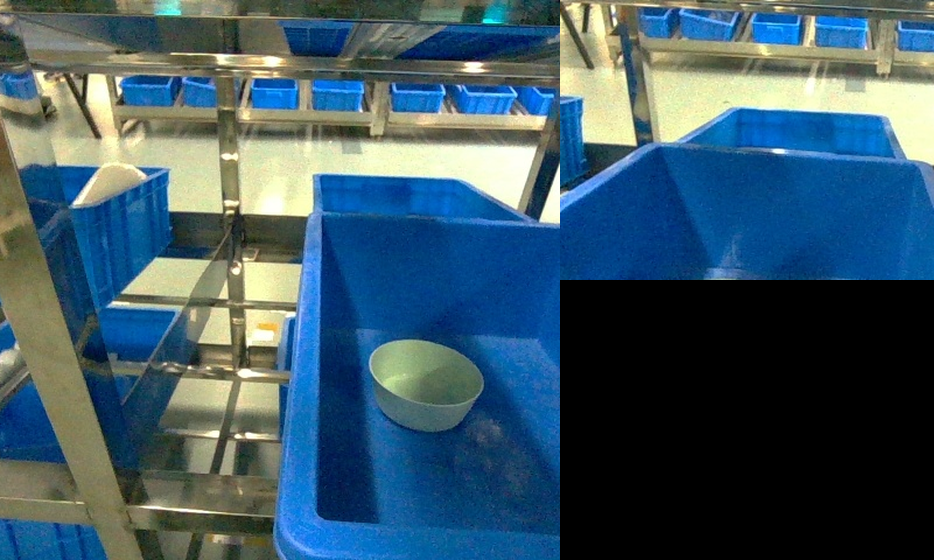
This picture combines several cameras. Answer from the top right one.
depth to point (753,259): 65.3 cm.
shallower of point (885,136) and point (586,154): Point (885,136).
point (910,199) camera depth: 58.9 cm.
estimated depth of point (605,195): 51.3 cm.
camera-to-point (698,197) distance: 65.1 cm.
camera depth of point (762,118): 103.9 cm.
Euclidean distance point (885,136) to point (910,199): 30.4 cm.
